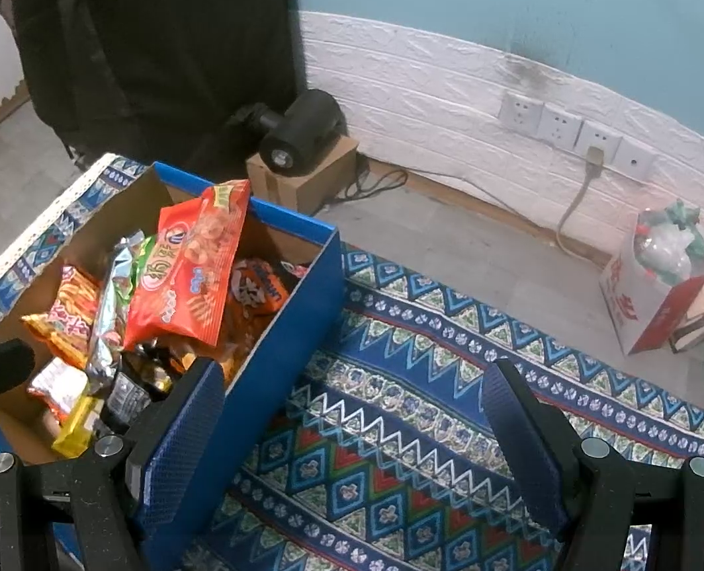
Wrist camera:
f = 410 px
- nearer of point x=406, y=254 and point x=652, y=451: Point x=652, y=451
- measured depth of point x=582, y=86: 60.0 centimetres
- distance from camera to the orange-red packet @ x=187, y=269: 26.2 centimetres
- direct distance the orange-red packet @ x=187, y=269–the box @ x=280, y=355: 8.9 centimetres
